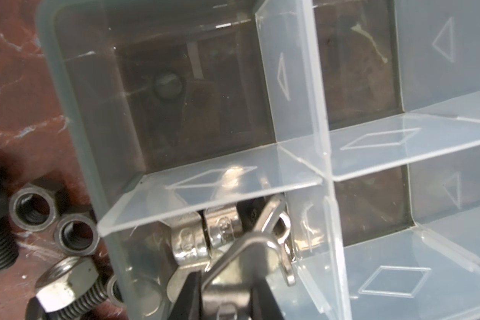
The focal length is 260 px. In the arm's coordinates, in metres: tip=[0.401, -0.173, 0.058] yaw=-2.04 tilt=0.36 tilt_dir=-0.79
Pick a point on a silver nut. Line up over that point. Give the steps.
Silver nut: pixel (68, 279)
Going straight down, the gripper lands at: (228, 291)
Gap right in the picture: about -0.068 m
Gap up in the picture: about -0.008 m (measured parallel to the ground, though from here the point appears above the landing spot)
Picture right, in the arm's axes = (cos(yaw), sin(yaw)) = (cos(-2.04), sin(-2.04)) = (-0.452, -0.892)
Picture up, in the arm's axes = (-sin(yaw), cos(yaw)) = (0.892, -0.452)
Move = gap right * picture right + gap up * picture up = -0.068 * (-0.452, -0.892) + (-0.008) * (0.892, -0.452) = (0.024, 0.064) m
Target = tip + move = (0.401, -0.173) + (0.024, 0.064) = (0.425, -0.109) m
Distance to move = sqrt(0.024^2 + 0.064^2) = 0.068 m
Lined up already (within 0.02 m)? 0.068 >= 0.02, so no
